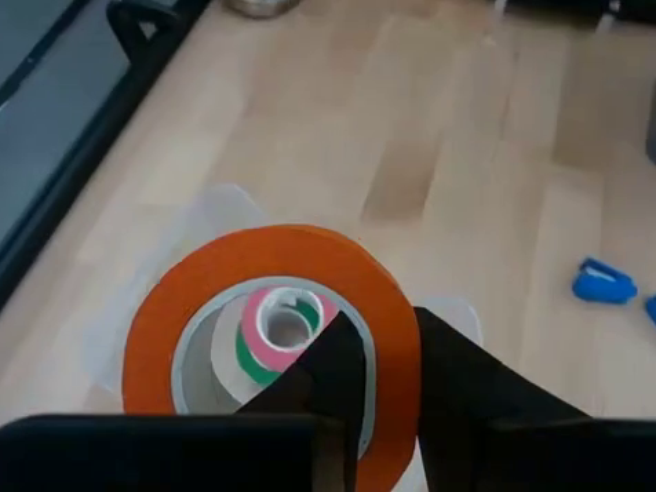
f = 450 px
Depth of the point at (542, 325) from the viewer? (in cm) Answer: 31.7
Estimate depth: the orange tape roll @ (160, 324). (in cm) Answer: 9.0
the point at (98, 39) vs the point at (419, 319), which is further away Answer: point at (98, 39)
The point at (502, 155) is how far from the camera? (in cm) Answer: 38.5
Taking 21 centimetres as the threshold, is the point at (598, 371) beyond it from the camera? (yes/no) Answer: Yes.
